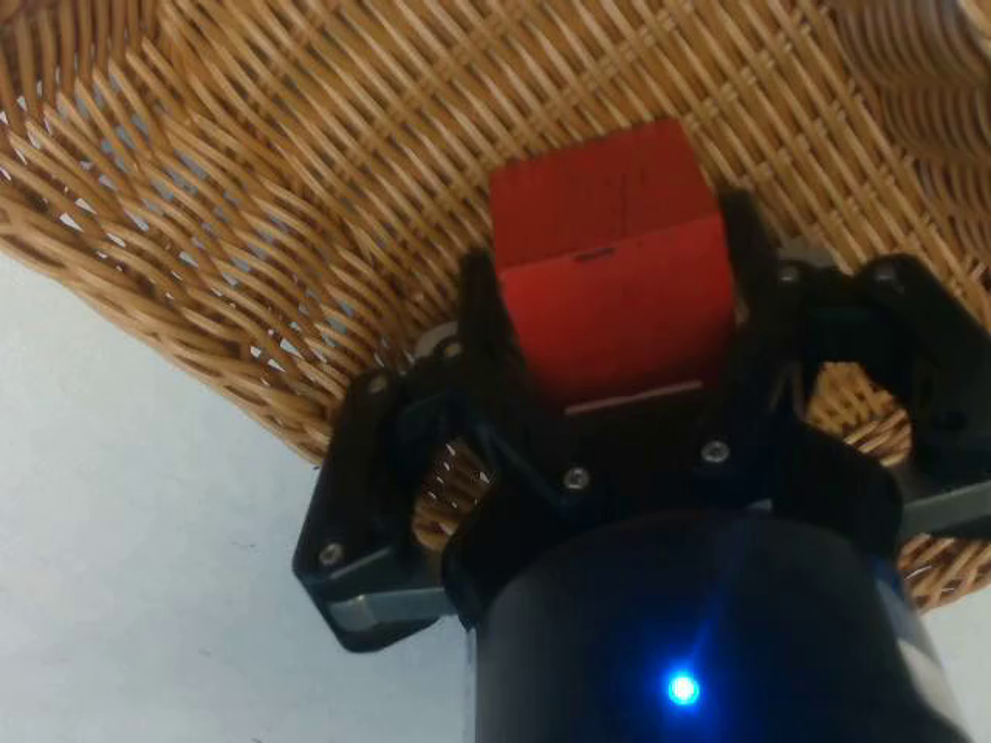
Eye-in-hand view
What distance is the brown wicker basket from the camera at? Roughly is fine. Maybe 246 mm.
